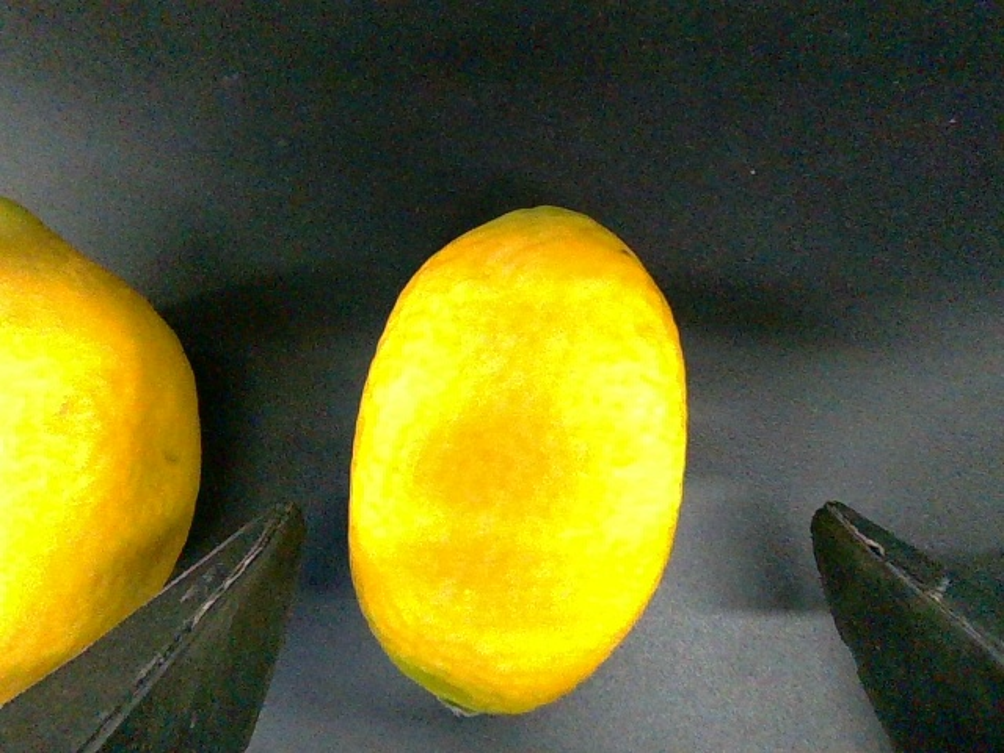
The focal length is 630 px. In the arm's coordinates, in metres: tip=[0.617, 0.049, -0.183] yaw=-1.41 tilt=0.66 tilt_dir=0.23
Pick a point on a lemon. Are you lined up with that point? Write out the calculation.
Lemon: at (518, 455)
Going straight down, the gripper lands at: (551, 524)
Gap right in the picture ≈ -0.005 m
Gap up in the picture ≈ 0.011 m
Picture right, in the arm's axes = (cos(yaw), sin(yaw)) = (cos(-1.41), sin(-1.41)) = (0.160, -0.987)
Picture up, in the arm's axes = (-sin(yaw), cos(yaw)) = (0.987, 0.160)
Move = gap right × picture right + gap up × picture up = -0.005 × (0.160, -0.987) + 0.011 × (0.987, 0.160) = (0.010, 0.007) m
New position = tip + move = (0.617, 0.049) + (0.010, 0.007) = (0.627, 0.056) m
Length of the move = √(0.010² + 0.007²) = 0.012 m
Lined up (within 0.02 m)? 0.012 < 0.02, so yes
